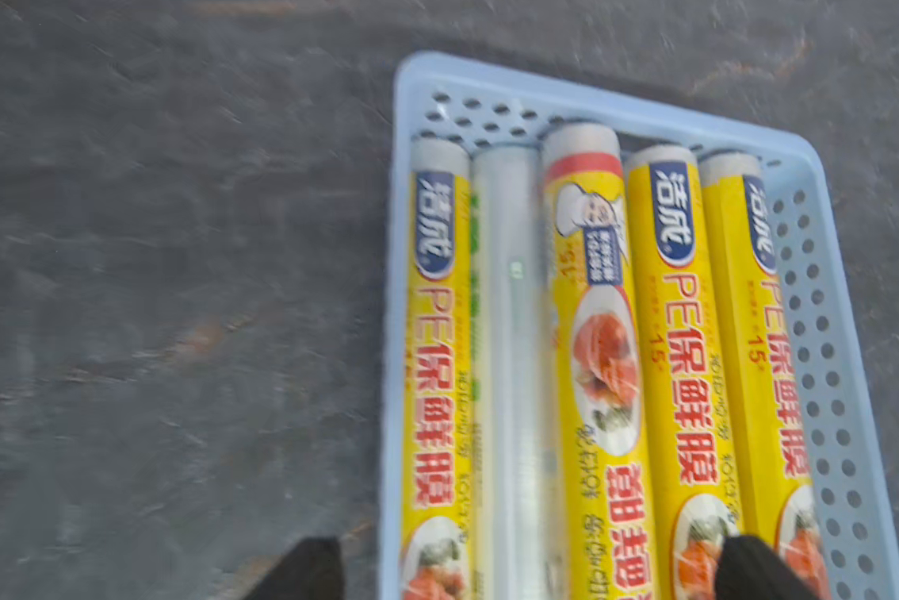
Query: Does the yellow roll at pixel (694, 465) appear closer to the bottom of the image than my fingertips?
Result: no
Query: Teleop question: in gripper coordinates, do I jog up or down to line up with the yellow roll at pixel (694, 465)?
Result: down
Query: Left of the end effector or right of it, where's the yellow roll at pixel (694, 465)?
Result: right
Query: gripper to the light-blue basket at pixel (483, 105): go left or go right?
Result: left
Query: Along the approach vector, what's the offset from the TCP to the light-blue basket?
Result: 8 inches
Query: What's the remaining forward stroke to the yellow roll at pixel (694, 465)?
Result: 4 inches
